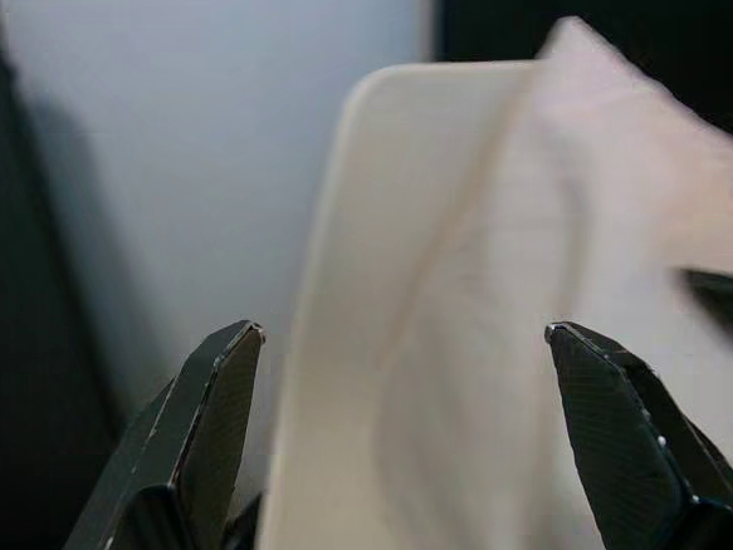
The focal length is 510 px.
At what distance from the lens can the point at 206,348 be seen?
0.294ft

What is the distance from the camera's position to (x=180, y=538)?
0.066 metres

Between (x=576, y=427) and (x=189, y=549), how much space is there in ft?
0.243

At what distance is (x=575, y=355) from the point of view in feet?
0.330

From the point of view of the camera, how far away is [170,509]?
6.6 cm

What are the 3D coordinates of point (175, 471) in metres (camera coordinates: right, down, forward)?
(-0.026, 0.027, 0.069)

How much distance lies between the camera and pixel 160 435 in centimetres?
7.4

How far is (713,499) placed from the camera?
64 millimetres

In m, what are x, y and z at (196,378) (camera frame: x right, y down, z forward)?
(-0.026, 0.016, 0.080)

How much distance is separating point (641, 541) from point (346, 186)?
411 mm

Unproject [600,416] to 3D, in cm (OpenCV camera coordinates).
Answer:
(4.1, 2.5, 8.9)

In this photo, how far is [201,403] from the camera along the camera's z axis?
76 mm

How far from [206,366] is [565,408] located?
0.076 metres

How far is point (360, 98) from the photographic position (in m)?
0.442

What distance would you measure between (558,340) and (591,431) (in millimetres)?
22

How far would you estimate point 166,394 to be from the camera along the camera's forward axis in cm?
8.1
